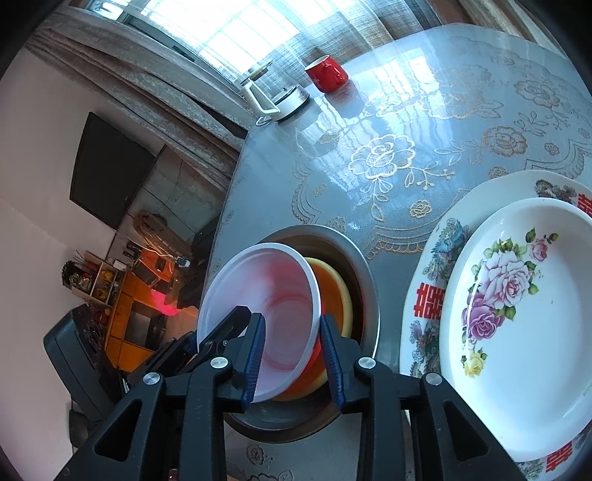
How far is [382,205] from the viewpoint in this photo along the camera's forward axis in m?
0.208

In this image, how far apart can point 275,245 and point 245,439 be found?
7.85 inches

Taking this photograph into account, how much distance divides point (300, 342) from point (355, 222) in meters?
0.129

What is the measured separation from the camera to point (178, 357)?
16.3cm

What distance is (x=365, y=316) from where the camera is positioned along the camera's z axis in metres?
0.129

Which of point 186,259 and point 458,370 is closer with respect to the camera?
point 458,370

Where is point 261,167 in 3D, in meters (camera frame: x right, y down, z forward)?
(-0.064, -0.201, 0.464)

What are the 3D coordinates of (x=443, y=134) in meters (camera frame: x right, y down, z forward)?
(0.174, -0.143, 0.187)

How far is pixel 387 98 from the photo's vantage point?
0.287 meters

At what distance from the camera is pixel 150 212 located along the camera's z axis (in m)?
1.505

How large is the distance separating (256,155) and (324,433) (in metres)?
0.569

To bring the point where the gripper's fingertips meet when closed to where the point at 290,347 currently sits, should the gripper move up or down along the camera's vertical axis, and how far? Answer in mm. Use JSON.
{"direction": "down", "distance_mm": 32}

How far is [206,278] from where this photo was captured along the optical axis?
38.7 centimetres

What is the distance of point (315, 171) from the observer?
314 mm

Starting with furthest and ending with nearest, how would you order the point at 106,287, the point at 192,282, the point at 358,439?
the point at 106,287 → the point at 192,282 → the point at 358,439

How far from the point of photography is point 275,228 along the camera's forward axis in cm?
31.1

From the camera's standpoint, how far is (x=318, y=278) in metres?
0.160

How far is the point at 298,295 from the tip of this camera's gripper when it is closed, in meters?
0.056

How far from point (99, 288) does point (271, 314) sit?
3092 mm

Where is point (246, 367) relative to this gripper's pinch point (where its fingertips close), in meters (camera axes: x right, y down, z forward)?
(-0.018, 0.004, -0.051)

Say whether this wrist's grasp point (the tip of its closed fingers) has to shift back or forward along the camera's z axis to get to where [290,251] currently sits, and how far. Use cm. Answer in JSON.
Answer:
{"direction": "forward", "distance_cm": 2.6}

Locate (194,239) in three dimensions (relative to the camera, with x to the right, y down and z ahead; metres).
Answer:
(-0.739, -0.159, 1.646)

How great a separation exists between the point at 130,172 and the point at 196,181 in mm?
498

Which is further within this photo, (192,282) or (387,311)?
(192,282)

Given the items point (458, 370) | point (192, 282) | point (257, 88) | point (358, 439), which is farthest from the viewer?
point (192, 282)

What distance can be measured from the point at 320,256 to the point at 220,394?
0.439 ft
